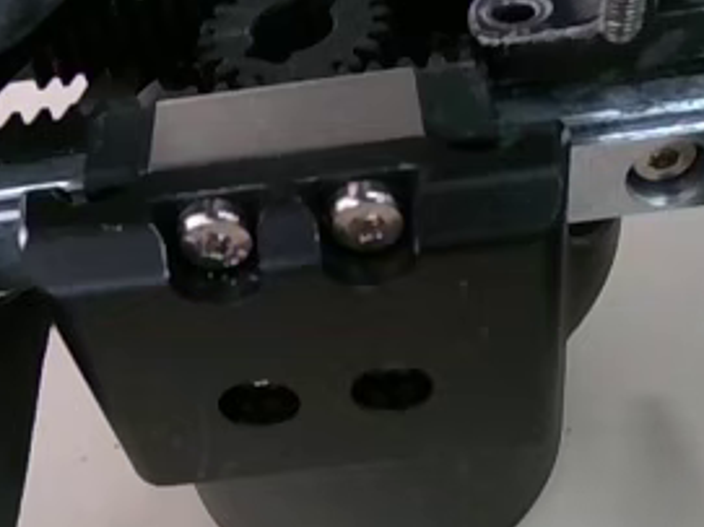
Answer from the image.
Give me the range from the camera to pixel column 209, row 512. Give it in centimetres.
11.5 cm
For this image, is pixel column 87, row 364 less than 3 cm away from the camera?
nope
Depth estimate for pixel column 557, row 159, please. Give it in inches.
2.6 in
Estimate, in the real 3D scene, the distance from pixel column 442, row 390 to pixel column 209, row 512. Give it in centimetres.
4.6 cm
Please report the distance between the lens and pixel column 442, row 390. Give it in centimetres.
7.9 cm
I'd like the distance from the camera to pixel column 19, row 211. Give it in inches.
2.9 in
